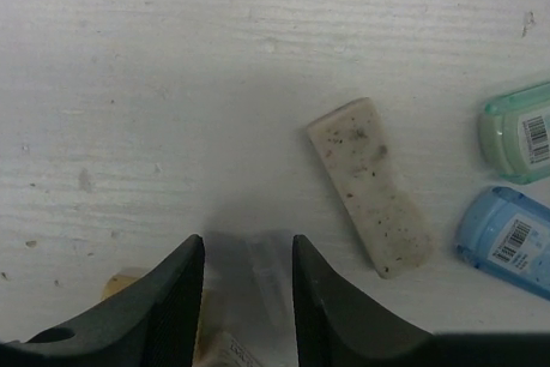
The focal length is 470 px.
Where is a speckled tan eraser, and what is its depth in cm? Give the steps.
Pixel: (349, 142)
Edges: (336, 110), (414, 266)
Size in pixels = √((414 − 336)² + (266 − 110)²) = 174 px
Actual size ≈ 5.4 cm
Distance = focal length × actual size ÷ size in pixels = 470 × 5.4 ÷ 174 = 14.6 cm
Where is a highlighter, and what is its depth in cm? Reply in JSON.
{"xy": [519, 241], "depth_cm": 13.9}
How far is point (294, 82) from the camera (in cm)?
14.2
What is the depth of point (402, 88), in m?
0.14
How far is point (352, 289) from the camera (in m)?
0.10
